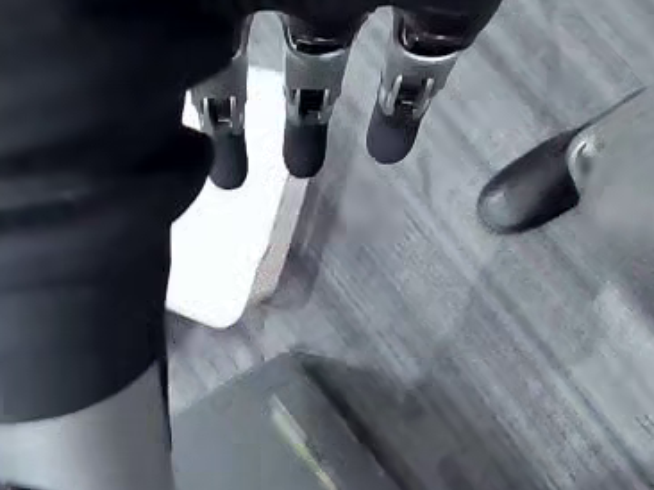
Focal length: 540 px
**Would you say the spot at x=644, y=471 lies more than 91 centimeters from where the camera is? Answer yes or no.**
No.

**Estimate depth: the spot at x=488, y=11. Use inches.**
~4.1 inches.

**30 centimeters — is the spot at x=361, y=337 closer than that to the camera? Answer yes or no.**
No.

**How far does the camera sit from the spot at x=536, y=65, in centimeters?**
~59.1 centimeters.

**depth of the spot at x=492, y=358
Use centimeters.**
~60.6 centimeters.

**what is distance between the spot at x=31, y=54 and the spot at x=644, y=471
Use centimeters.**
~67.2 centimeters.

